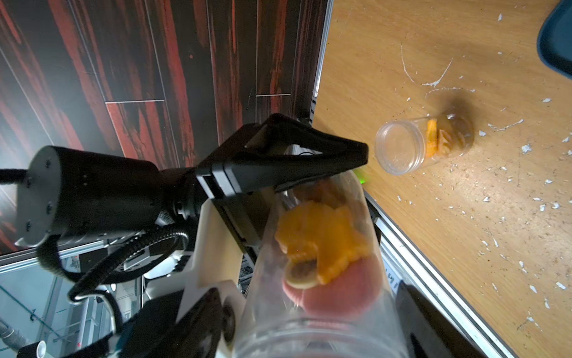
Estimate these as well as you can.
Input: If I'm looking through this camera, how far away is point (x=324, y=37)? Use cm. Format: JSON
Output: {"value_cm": 58.8}
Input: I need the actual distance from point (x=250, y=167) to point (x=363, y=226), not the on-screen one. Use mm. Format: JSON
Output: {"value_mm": 68}
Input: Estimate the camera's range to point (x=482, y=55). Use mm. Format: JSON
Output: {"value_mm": 269}
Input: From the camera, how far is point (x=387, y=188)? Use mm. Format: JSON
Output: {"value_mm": 462}
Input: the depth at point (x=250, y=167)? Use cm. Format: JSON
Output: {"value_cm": 13.1}
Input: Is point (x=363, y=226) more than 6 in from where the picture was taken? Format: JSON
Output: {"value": false}
